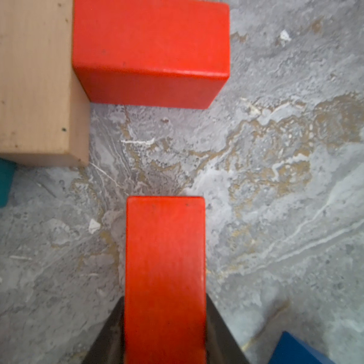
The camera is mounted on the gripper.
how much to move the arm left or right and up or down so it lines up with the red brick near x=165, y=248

Right 0.0 cm, up 3.4 cm.

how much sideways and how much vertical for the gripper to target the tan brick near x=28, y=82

Left 4.7 cm, up 8.6 cm.

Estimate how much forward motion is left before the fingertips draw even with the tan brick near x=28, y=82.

1.6 cm.

